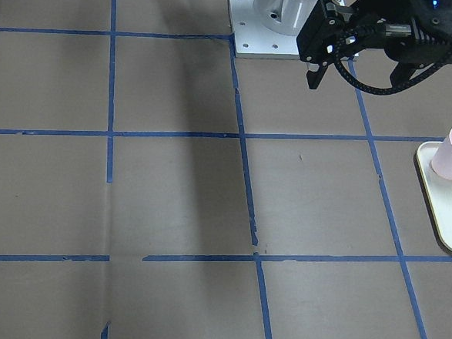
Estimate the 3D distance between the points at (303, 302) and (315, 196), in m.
0.19
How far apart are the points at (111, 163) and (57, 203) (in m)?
0.12
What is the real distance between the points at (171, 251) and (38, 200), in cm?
23.8
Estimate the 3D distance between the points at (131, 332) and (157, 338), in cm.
4.0
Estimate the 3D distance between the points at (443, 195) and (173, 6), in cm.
63.9
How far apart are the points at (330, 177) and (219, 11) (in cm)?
44.0
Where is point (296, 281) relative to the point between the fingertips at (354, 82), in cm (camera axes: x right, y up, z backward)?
1.4, -26.5, -27.9
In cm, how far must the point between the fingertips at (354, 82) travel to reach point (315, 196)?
38.6
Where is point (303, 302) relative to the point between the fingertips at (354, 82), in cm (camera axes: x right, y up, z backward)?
1.9, -29.4, -26.3
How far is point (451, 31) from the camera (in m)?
0.39
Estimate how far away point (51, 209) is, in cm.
89.2
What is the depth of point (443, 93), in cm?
105.2
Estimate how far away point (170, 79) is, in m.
1.04
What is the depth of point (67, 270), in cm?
84.0
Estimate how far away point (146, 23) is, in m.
1.11
